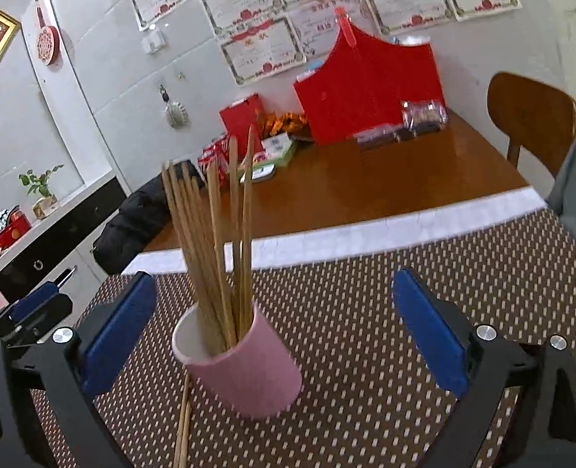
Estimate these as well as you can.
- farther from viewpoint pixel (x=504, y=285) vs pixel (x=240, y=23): pixel (x=240, y=23)
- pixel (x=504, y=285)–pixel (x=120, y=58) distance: 146 centimetres
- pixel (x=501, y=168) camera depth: 41 centimetres
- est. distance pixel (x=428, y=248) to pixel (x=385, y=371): 18 centimetres
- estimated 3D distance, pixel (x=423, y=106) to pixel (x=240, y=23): 68 centimetres
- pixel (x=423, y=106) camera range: 68 centimetres
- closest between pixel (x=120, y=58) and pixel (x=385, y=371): pixel (x=385, y=371)
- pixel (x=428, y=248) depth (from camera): 36 centimetres
